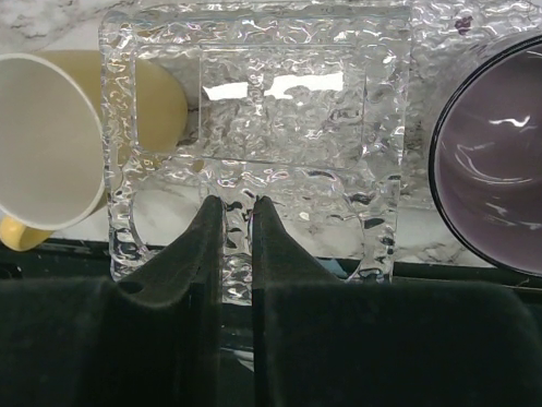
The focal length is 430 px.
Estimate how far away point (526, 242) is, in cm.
17.1
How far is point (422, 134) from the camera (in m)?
0.241
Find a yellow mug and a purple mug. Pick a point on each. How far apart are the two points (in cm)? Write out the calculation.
Yellow mug: at (31, 117), depth ≈ 22.3 cm
Purple mug: at (517, 143), depth ≈ 22.0 cm
Offset in the image plane ≈ 25.4 cm
Depth offset = 22.3 - 22.0 = 0.3 cm
Straight-line distance = √(offset in the image plane² + depth offset²) = √(25.4² + 0.3²) = 25.4 cm
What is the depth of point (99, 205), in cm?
19.2
